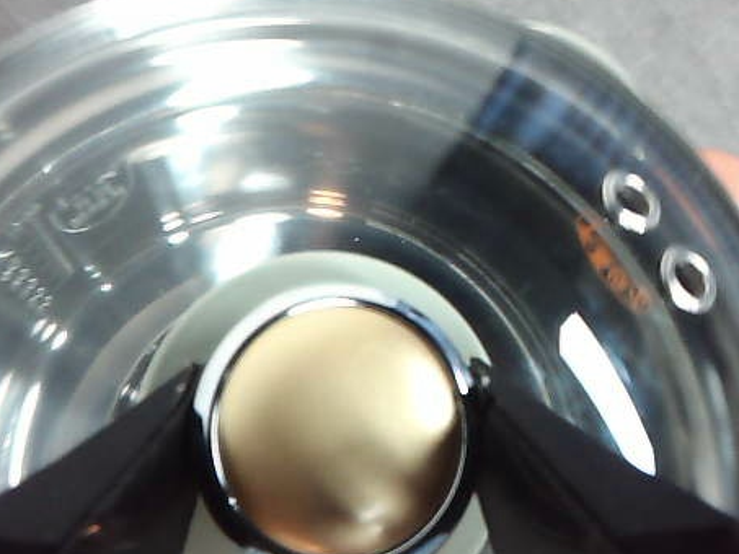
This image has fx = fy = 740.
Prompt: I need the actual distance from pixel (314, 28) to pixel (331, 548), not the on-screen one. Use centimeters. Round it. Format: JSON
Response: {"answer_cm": 14}

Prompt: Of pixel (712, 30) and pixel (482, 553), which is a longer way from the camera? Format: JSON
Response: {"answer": "pixel (712, 30)"}

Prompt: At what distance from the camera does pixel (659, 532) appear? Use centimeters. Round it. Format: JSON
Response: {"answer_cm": 8}

